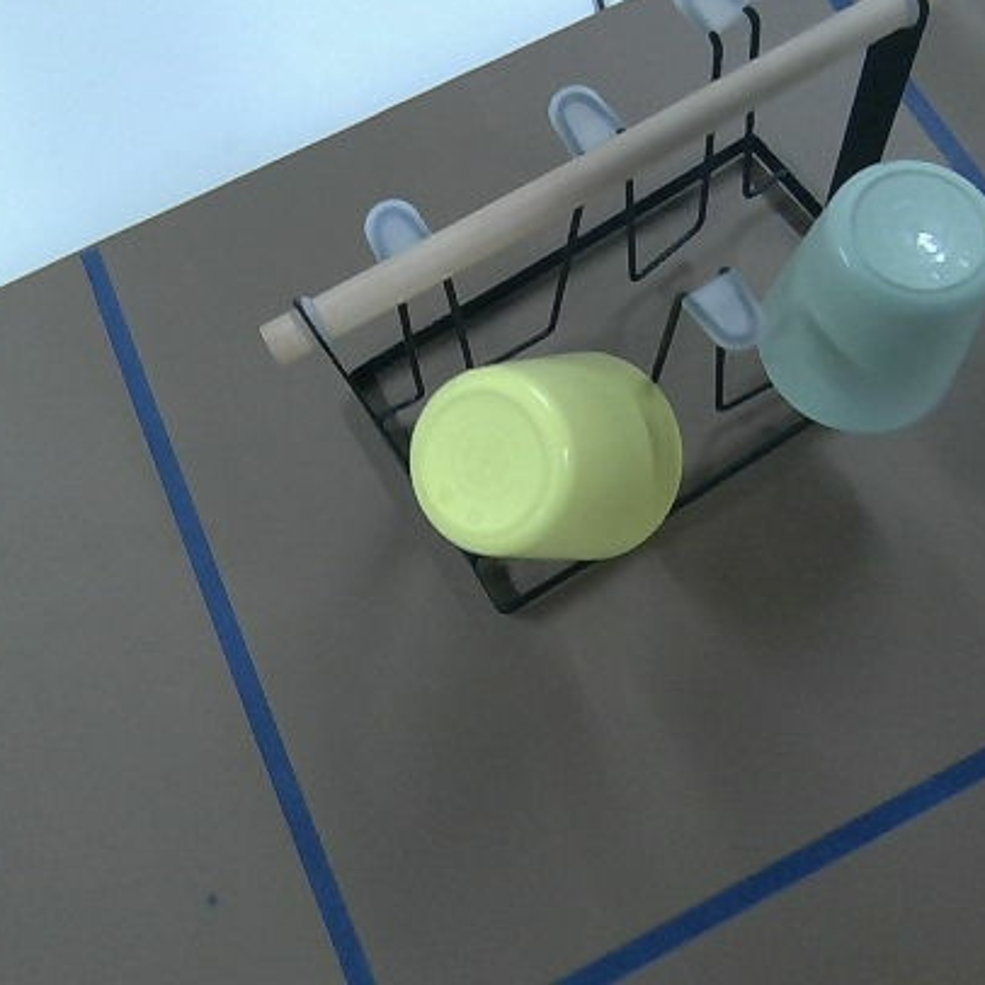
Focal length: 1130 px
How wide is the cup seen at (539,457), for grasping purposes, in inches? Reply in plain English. Width-wise, the cup seen at (539,457) comes in at 2.5 inches.
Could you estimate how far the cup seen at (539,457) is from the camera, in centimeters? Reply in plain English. The cup seen at (539,457) sits 34.2 centimeters from the camera.
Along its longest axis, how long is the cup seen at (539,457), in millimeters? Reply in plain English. The length of the cup seen at (539,457) is about 90 millimeters.
